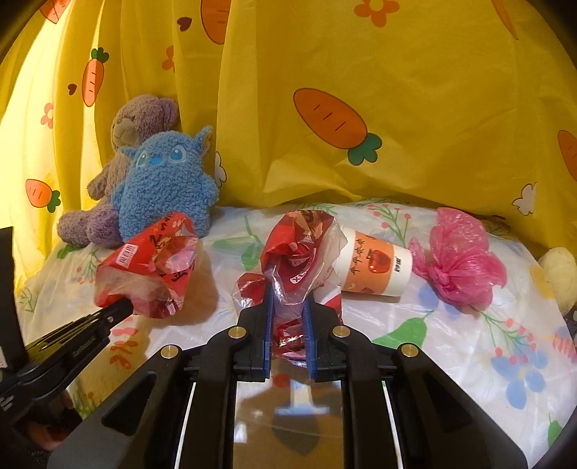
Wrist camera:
[INFO] the pink bag at <460, 260> camera depth (mm): 178
[INFO] range to the crumpled wrapper at <299, 249> (mm): 109
[INFO] the paper cup at <375, 269> vs the point at <258, 351> closest: point at <258, 351>
[INFO] the point at <208, 264> camera depth (mm): 281
[INFO] range to the point at <427, 253> (mm): 232
[INFO] depth offset the point at <116, 368> relative to the point at <243, 338> (mm): 73
